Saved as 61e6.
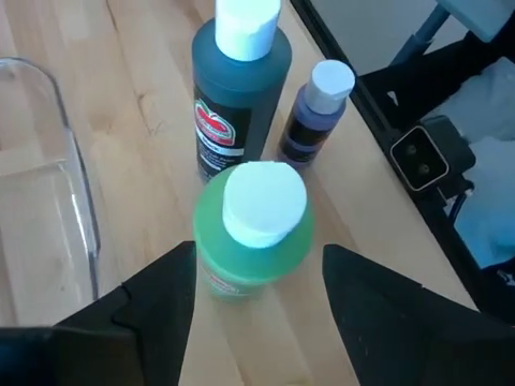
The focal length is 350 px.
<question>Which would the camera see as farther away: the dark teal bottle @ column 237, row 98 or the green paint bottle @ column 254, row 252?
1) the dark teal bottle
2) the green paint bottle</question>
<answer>1</answer>
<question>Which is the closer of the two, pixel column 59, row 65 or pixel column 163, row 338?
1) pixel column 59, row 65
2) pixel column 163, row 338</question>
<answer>2</answer>
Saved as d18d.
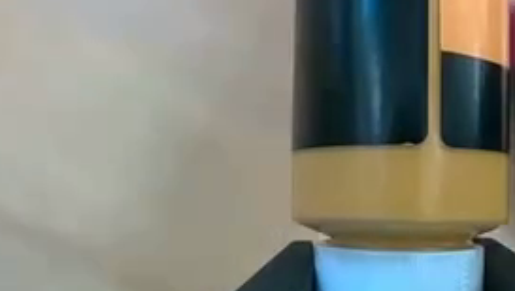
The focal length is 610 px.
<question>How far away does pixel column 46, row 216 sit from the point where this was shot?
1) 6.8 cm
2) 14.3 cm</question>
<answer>2</answer>
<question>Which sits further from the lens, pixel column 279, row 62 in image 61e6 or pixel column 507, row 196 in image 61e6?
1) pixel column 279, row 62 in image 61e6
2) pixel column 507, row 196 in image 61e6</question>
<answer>2</answer>
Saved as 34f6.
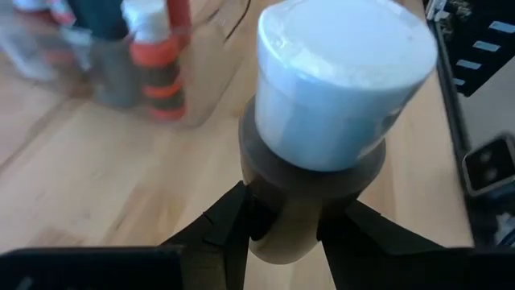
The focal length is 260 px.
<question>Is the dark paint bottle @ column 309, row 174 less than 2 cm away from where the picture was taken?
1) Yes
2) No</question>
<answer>2</answer>
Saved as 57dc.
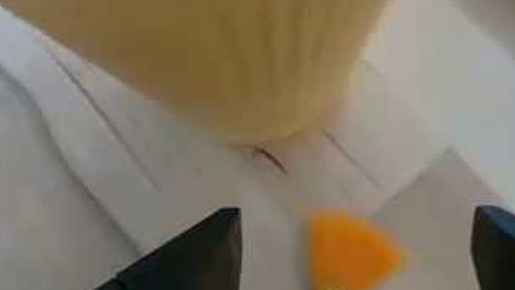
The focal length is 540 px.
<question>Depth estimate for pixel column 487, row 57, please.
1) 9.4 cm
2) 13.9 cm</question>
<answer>2</answer>
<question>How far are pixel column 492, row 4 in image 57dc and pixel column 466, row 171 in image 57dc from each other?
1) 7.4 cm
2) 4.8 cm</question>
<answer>2</answer>
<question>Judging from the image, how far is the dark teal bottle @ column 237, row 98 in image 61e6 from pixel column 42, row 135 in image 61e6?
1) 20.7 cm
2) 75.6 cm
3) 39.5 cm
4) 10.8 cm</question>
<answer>1</answer>
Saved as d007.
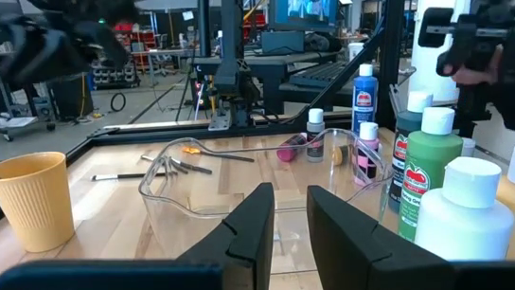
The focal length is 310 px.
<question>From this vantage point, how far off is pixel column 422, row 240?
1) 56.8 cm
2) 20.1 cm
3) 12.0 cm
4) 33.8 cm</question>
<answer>2</answer>
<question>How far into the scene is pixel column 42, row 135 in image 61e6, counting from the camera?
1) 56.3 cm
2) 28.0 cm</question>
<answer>2</answer>
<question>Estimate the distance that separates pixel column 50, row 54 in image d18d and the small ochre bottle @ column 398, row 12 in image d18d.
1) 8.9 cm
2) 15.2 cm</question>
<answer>1</answer>
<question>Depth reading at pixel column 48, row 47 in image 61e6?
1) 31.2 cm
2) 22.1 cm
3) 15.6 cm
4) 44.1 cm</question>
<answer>1</answer>
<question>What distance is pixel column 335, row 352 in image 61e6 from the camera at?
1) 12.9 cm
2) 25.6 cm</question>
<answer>2</answer>
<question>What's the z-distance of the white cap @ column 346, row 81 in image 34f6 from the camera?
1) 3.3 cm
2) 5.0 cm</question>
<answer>1</answer>
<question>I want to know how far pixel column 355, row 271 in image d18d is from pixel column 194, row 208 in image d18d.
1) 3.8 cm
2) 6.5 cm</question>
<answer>2</answer>
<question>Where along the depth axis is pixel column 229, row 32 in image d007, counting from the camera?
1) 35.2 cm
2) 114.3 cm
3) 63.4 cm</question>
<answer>3</answer>
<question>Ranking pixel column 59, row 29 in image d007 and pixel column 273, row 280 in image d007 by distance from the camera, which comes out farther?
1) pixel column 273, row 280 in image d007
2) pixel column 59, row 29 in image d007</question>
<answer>2</answer>
